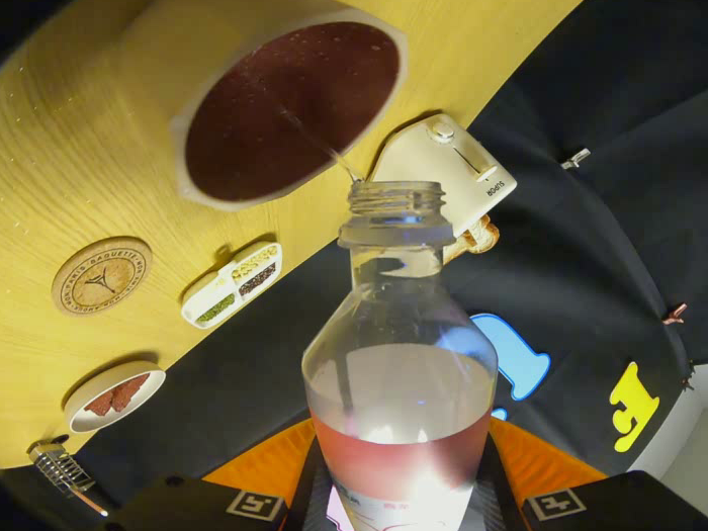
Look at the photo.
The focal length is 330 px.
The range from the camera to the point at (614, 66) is 583 millimeters.
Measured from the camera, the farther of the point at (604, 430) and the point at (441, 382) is the point at (604, 430).
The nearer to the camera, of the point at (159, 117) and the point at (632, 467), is the point at (159, 117).
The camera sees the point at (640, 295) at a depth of 884 millimeters.
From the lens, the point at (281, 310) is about 713 millimeters away.
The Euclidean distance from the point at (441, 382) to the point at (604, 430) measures 1146 millimeters.
